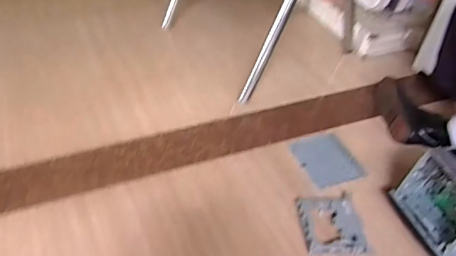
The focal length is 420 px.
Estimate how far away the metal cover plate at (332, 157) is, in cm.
115.9
